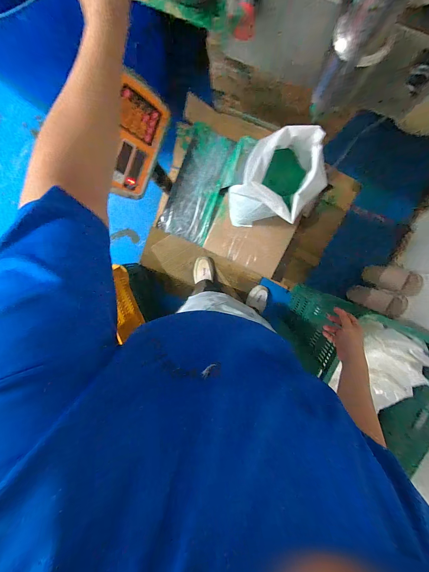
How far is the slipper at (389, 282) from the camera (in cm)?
105.8
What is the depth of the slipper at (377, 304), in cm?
109.2
